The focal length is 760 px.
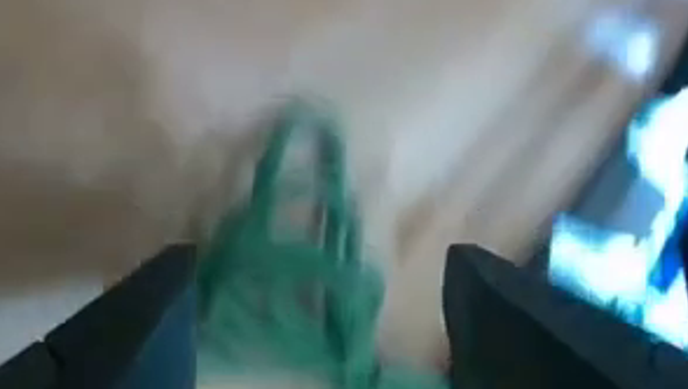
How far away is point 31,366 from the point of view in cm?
6.8

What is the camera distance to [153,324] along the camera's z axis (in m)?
0.078

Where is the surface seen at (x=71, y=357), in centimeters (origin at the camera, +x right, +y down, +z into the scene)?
(-2.6, 1.5, 6.9)

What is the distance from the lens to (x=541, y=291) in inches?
3.62

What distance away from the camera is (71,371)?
0.067m

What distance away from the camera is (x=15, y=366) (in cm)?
6.8

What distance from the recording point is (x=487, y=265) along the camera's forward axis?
3.96 inches

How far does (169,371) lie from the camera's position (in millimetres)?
84

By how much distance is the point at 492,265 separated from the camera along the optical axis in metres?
0.101

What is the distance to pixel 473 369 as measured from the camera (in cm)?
9.9
